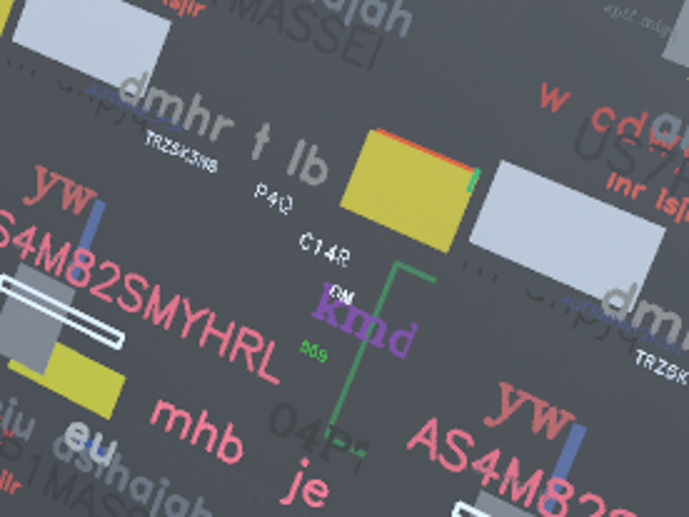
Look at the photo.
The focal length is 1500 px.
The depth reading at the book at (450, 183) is 14.2 centimetres.
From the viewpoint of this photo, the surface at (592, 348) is 13.8 centimetres away.
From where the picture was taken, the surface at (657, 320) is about 13.6 centimetres away.
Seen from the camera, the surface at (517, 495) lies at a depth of 14.1 centimetres.
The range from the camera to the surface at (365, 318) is 14.5 centimetres.
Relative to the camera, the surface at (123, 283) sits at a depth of 15.3 centimetres.
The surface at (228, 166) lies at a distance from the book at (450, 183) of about 2.3 centimetres.
